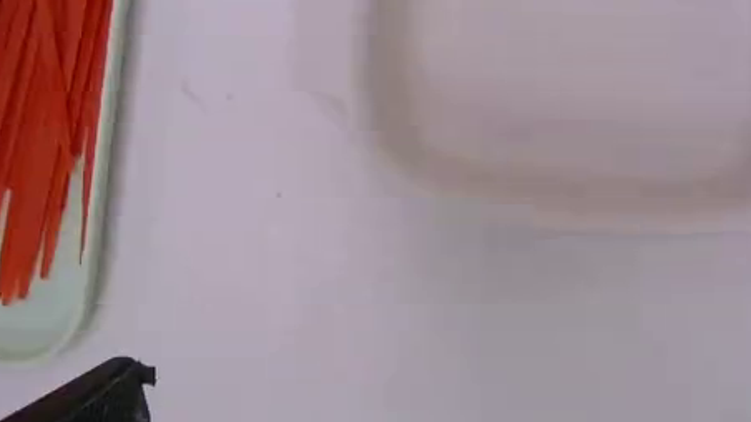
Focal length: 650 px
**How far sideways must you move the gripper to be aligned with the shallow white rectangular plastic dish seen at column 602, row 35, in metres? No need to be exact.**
right 0.06 metres

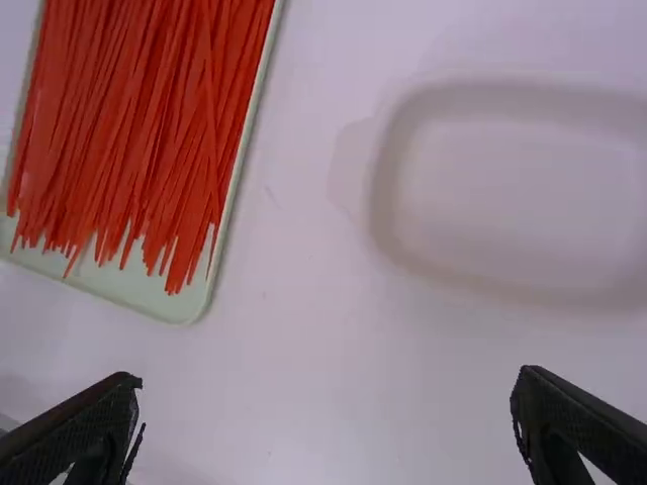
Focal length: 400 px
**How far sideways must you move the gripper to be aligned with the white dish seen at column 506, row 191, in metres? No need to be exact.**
right 0.12 metres

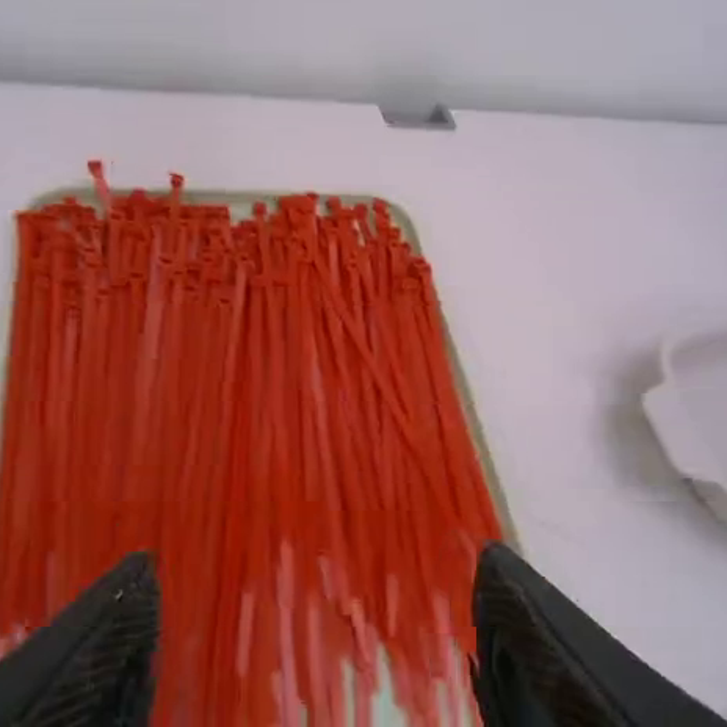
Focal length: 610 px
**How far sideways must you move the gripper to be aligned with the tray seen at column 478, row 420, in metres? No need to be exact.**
right 0.10 metres

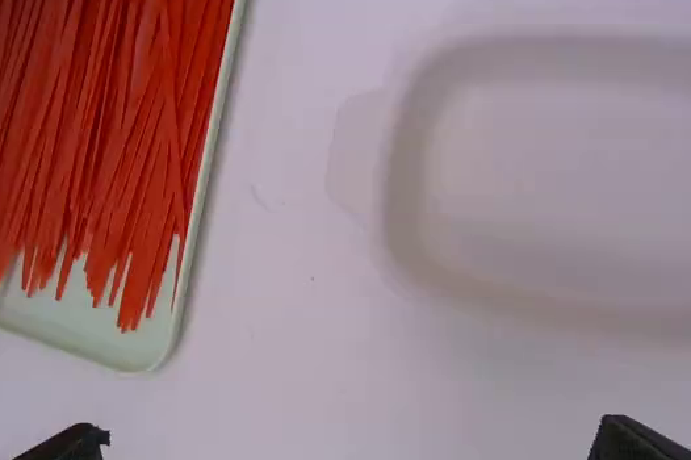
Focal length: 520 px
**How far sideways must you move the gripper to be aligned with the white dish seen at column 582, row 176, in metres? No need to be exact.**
right 0.12 metres

